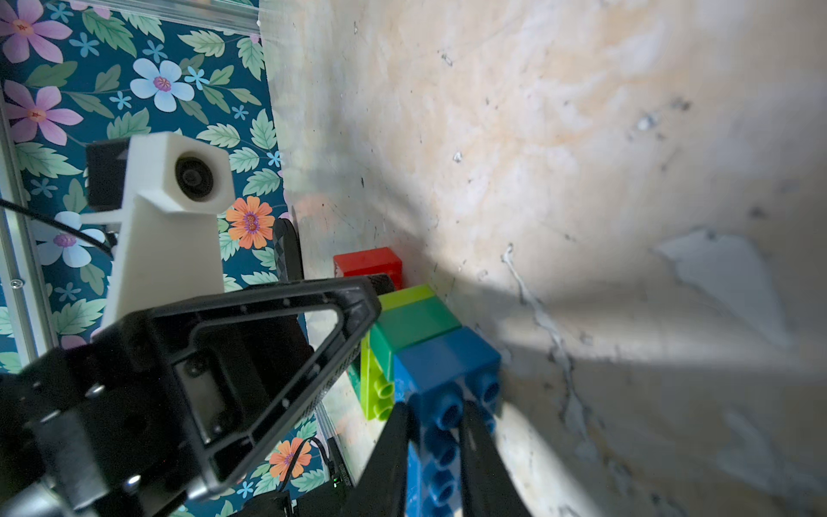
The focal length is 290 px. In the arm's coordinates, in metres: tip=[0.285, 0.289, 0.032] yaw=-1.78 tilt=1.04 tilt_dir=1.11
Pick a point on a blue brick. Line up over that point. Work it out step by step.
Blue brick: at (443, 362)
Spot straight below the gripper: (485, 389)
Offset right in the picture ≈ 0.000 m
Offset up in the picture ≈ 0.016 m
Picture right, in the arm's axes = (cos(yaw), sin(yaw)) = (cos(-1.78), sin(-1.78)) = (-0.208, -0.978)
Picture up, in the arm's axes = (-sin(yaw), cos(yaw)) = (0.978, -0.208)
Move = offset right × picture right + offset up × picture up = 0.000 × (-0.208, -0.978) + 0.016 × (0.978, -0.208) = (0.016, -0.003) m
Target = tip + move = (0.285, 0.289) + (0.016, -0.003) = (0.301, 0.286) m
Length of the move = √(0.016² + (-0.003)²) = 0.016 m
Already lined up (within 0.02 m)? 0.016 < 0.02, so yes
